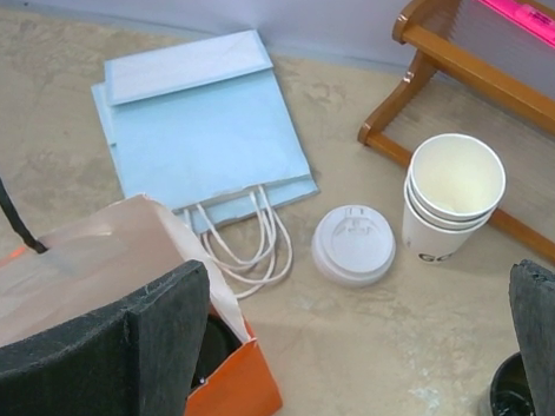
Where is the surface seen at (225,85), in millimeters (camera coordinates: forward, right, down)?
(677, -63, -156)

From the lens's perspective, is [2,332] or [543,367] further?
[2,332]

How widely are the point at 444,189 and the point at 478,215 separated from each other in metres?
0.04

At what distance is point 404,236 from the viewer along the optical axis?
1.780ft

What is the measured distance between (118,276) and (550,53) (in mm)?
455

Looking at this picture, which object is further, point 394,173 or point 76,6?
point 76,6

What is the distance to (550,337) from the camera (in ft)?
0.35

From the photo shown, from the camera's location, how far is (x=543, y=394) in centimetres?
11.1

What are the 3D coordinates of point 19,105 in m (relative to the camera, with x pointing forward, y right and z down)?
(0.704, -0.318, -0.128)

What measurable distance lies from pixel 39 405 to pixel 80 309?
1.031 ft

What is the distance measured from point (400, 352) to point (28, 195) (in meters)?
0.46

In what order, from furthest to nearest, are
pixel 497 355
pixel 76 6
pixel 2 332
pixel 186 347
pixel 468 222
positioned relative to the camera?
1. pixel 76 6
2. pixel 497 355
3. pixel 468 222
4. pixel 2 332
5. pixel 186 347

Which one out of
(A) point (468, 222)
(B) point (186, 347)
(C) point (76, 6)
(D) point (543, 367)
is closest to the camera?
(D) point (543, 367)

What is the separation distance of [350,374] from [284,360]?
2.67 inches

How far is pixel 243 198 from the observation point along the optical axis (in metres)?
0.60

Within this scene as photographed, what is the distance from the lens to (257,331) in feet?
1.76

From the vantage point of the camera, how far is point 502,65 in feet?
1.61

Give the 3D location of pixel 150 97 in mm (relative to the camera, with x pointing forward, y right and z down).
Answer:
(668, -152, -136)

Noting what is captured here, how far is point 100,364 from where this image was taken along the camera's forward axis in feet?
0.31

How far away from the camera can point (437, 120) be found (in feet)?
2.12

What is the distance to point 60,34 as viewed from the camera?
0.76 metres

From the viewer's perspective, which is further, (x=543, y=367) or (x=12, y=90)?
(x=12, y=90)

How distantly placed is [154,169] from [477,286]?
1.281 ft
